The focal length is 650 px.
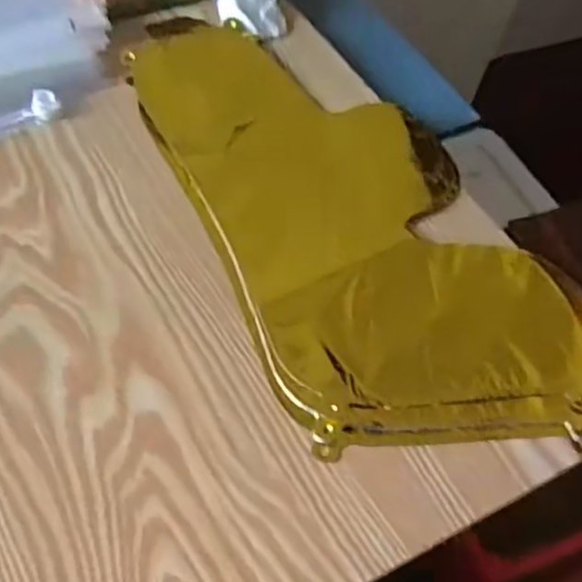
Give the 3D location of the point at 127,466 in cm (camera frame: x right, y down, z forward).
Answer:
(-9.3, 9.9, 35.4)

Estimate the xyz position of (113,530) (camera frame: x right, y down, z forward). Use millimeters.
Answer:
(-96, 129, 330)

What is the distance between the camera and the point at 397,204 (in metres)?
0.48

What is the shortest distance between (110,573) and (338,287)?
22.5 centimetres

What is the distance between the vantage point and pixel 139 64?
552 millimetres

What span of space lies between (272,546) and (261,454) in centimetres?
5.4

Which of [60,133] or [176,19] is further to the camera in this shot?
[176,19]

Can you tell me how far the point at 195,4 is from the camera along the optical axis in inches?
24.16

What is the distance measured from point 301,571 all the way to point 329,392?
0.346 feet

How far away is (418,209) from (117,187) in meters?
0.22

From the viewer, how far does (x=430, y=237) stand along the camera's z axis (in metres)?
0.48

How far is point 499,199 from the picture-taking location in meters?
1.09

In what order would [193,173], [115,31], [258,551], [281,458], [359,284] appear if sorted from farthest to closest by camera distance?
1. [115,31]
2. [193,173]
3. [359,284]
4. [281,458]
5. [258,551]

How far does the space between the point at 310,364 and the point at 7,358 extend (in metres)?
0.19

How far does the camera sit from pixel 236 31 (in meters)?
0.58

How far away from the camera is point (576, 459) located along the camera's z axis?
38.5 centimetres

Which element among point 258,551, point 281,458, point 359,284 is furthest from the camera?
point 359,284

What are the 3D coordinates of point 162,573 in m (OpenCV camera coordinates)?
(-0.067, 0.147, 0.318)

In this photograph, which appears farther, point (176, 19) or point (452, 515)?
point (176, 19)

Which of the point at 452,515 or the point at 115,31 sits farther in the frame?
the point at 115,31

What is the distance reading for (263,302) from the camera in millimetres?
424

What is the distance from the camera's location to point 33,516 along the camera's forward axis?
33.0cm
